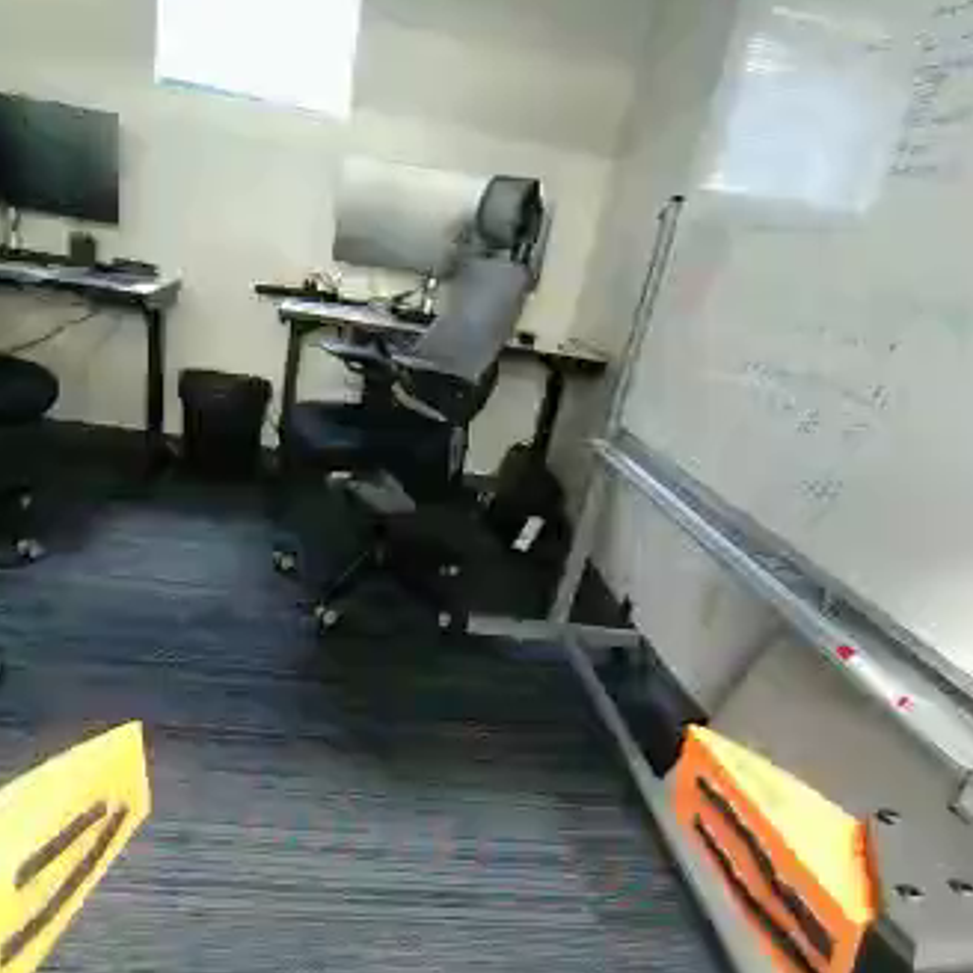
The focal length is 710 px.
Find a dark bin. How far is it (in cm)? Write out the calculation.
Location: (226, 404)
Edges: (186, 420), (260, 429)
Size in pixels = √((260 - 186)² + (429 - 420)²) = 75 px
Real size ≈ 30.0 cm
Distance from the camera = focal length × real size / size in pixels = 710 × 30.0 / 75 = 284.0 cm
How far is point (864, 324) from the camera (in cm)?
103.1
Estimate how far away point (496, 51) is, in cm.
263.9
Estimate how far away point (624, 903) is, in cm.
135.4
